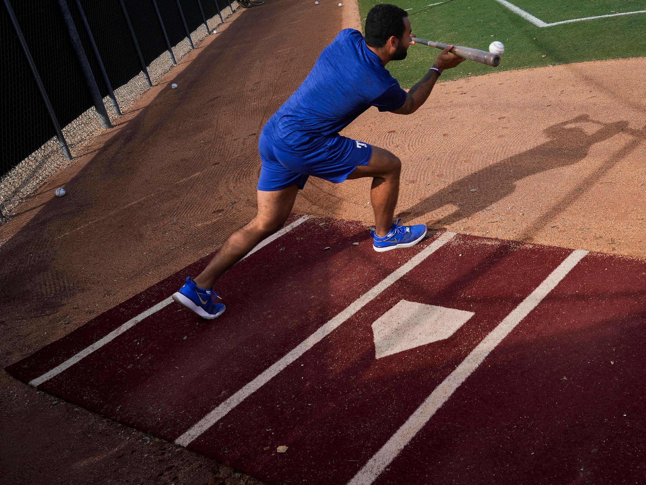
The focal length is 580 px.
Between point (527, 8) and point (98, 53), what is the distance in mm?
9188

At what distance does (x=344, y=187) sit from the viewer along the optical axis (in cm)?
681

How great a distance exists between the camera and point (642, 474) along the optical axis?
9.05 feet

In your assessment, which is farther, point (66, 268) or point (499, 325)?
point (66, 268)

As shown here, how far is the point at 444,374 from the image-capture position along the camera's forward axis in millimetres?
3689

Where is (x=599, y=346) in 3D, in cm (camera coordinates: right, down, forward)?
(171, 64, 356)

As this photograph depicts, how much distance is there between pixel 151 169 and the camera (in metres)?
8.70

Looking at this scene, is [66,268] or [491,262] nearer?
[491,262]

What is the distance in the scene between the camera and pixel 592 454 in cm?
291

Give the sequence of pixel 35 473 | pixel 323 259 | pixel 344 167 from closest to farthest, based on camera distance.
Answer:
1. pixel 35 473
2. pixel 344 167
3. pixel 323 259

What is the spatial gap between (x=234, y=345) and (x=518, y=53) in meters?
7.80

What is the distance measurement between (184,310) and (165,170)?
3.91m

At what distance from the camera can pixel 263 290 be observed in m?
5.13

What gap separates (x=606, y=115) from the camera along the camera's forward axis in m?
6.80

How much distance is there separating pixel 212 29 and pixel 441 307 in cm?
1907

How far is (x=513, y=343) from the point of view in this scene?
3.77m

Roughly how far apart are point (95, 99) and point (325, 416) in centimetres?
944

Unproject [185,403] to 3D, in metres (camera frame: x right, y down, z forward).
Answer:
(-0.95, 1.11, 4.01)

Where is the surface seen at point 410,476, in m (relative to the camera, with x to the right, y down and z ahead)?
(0.46, 1.23, 3.06)

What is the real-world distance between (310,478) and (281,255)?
2700mm

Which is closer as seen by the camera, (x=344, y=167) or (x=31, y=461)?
(x=31, y=461)

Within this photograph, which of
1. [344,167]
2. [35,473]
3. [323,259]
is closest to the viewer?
[35,473]

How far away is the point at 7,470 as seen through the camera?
3793 mm
